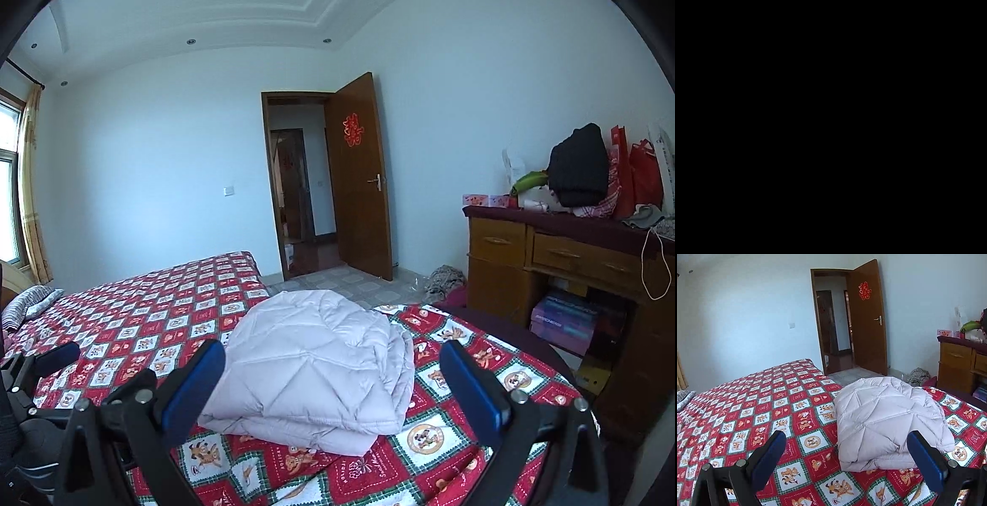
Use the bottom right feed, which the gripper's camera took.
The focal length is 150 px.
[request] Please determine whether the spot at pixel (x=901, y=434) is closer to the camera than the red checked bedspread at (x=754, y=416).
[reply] Yes.
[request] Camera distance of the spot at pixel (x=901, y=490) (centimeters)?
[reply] 20.9cm.
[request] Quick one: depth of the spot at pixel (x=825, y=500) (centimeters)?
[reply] 24.5cm.
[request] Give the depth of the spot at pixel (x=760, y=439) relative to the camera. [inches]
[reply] 18.3in.
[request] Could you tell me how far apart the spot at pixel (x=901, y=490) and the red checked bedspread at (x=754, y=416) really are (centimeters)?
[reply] 65.7cm.
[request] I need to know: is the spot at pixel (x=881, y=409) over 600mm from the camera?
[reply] No.
